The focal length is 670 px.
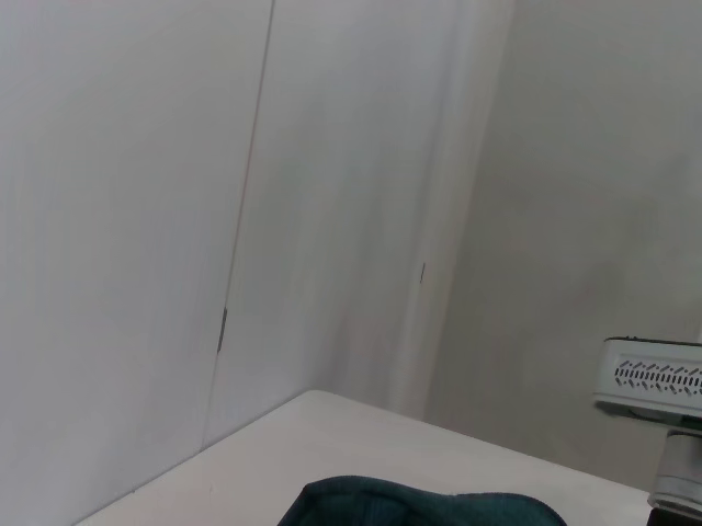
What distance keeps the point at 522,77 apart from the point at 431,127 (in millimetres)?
545

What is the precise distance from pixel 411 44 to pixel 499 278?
0.800 meters

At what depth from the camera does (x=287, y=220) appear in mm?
686

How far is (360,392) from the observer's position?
1.095m

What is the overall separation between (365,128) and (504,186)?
0.815 meters

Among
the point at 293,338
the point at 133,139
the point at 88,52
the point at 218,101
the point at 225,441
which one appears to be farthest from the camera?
the point at 293,338

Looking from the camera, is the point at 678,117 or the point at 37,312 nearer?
the point at 37,312

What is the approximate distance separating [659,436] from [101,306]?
1410 millimetres

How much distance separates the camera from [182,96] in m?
0.481

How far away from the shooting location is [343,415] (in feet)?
2.670

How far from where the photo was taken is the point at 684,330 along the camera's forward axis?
4.826 ft

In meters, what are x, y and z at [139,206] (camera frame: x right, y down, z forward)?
(-0.141, -0.041, 0.466)

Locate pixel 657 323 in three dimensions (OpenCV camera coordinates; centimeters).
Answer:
(69.2, 12.8, 148.7)

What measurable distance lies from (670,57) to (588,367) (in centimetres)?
69.9

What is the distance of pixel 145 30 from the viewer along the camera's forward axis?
1.410 ft

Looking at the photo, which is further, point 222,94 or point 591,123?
point 591,123

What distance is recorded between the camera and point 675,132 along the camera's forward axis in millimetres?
1449

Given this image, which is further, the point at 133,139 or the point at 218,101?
the point at 218,101

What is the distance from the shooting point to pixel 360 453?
71.6 cm

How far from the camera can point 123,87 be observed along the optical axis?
42.4cm

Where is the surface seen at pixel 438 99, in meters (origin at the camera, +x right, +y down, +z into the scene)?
(0.155, -0.274, 1.097)

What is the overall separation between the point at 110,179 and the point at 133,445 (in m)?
0.222

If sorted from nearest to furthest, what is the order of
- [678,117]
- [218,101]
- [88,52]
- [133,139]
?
[88,52]
[133,139]
[218,101]
[678,117]
